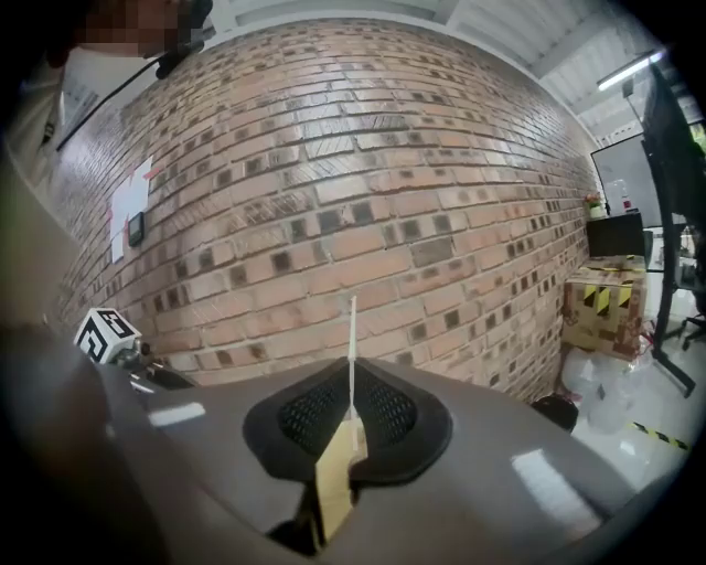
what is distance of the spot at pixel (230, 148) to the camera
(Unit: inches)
roughly 12.3 in

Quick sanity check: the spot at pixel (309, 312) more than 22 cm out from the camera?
yes

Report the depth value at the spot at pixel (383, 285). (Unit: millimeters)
roughly 364 mm

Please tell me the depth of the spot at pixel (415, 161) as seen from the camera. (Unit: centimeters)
roughly 36.1 cm

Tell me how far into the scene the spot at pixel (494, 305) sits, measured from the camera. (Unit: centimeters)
roughly 40.0 cm

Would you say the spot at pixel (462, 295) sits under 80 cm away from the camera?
yes

